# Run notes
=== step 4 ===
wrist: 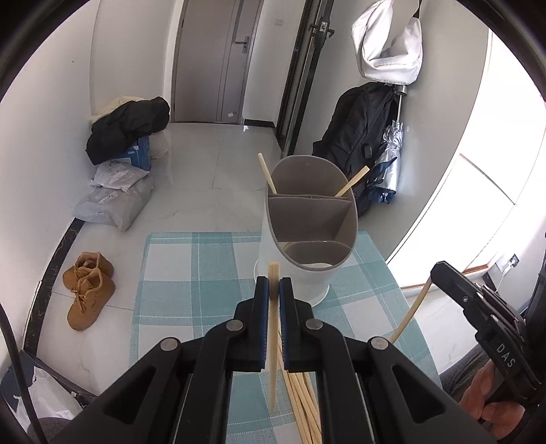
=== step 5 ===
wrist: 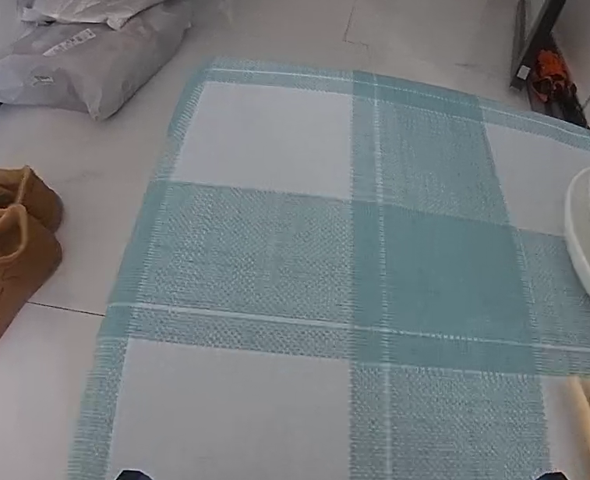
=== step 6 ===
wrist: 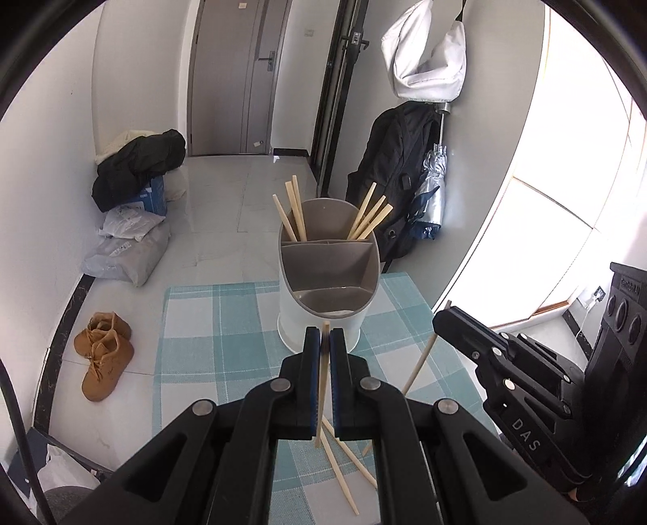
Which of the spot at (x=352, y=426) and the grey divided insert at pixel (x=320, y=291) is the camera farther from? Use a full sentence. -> Of the pair the spot at (x=352, y=426) and the grey divided insert at pixel (x=320, y=291), the one farther out is the grey divided insert at pixel (x=320, y=291).
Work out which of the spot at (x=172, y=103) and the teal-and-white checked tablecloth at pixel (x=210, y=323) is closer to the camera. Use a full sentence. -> Of the spot at (x=172, y=103) and the teal-and-white checked tablecloth at pixel (x=210, y=323), the one in front from the camera's view is the teal-and-white checked tablecloth at pixel (x=210, y=323).
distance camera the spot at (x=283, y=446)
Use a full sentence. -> Measured from the camera, the spot at (x=283, y=446) is 0.227 metres away.
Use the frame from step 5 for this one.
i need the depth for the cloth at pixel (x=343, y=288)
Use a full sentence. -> Looking through the camera, the cloth at pixel (x=343, y=288) is about 0.171 metres away.
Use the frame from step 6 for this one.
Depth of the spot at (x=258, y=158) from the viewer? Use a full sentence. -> The depth of the spot at (x=258, y=158) is 2.151 metres.
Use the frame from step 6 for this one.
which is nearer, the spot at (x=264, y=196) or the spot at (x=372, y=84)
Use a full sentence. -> When the spot at (x=264, y=196) and the spot at (x=372, y=84) are compared by distance to the camera, the closer is the spot at (x=372, y=84).
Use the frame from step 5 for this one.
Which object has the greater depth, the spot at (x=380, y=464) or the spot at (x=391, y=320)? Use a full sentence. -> Given the spot at (x=380, y=464) and the spot at (x=391, y=320), the farther one from the lens is the spot at (x=391, y=320).
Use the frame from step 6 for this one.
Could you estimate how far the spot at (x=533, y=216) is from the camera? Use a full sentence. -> Seen from the camera, the spot at (x=533, y=216) lies at a depth of 0.429 metres.
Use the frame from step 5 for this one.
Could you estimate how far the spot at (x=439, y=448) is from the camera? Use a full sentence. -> Along the camera's viewing axis, the spot at (x=439, y=448) is 0.137 metres out.
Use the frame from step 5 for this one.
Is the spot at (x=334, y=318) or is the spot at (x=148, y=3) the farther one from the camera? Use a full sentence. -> Of the pair the spot at (x=334, y=318) and the spot at (x=148, y=3), the one farther out is the spot at (x=148, y=3).
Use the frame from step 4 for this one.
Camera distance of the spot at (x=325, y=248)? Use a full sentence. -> The spot at (x=325, y=248) lies at roughly 0.233 metres from the camera.
